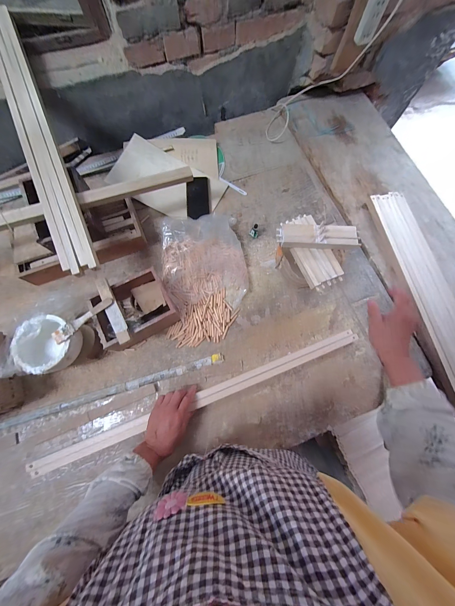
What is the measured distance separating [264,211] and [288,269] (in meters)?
0.285

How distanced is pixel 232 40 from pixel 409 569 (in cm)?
114.7

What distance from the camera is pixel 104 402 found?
21.37 inches

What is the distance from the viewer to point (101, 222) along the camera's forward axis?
2.084 ft

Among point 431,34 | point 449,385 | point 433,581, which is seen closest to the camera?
point 433,581

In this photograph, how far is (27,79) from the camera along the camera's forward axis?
0.542 m

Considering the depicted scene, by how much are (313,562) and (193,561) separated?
0.333 ft

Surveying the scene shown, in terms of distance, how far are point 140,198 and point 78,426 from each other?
26.34 inches

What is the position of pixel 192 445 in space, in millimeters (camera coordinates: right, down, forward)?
(-84, 338, 517)

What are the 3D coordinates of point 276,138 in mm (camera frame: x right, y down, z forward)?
(181, -605, 799)

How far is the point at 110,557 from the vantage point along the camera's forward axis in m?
0.216

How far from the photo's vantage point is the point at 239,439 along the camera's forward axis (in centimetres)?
53.3

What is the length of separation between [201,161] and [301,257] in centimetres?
52.6

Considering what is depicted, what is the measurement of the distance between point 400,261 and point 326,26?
71.9cm

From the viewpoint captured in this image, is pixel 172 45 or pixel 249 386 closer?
pixel 249 386

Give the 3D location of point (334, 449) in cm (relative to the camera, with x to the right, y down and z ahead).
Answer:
(53.8, 74.2, 109.6)

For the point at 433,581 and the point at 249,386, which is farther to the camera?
the point at 249,386

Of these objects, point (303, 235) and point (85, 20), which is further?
point (85, 20)

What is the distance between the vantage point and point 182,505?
0.811 ft

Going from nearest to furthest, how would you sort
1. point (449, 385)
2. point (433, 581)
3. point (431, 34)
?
point (433, 581) → point (449, 385) → point (431, 34)

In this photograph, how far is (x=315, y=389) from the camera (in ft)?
1.868

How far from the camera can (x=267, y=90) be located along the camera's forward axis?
81.3cm

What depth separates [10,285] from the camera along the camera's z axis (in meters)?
0.625
